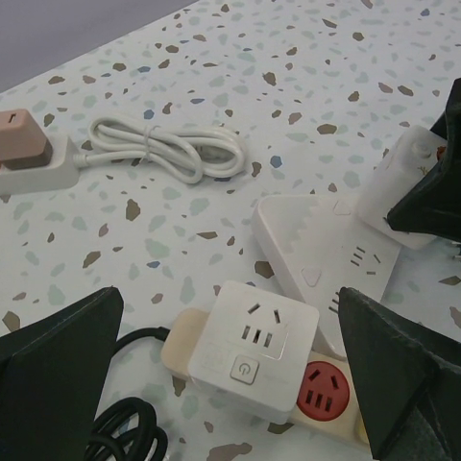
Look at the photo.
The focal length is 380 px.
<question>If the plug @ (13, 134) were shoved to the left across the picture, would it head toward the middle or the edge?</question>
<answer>the edge</answer>
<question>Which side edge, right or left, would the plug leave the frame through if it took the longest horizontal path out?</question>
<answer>right</answer>
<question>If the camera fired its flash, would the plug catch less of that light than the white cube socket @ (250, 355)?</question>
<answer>yes</answer>
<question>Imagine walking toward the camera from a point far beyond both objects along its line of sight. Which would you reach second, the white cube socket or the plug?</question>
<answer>the white cube socket</answer>
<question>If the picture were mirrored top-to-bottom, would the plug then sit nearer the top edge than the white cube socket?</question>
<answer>no</answer>
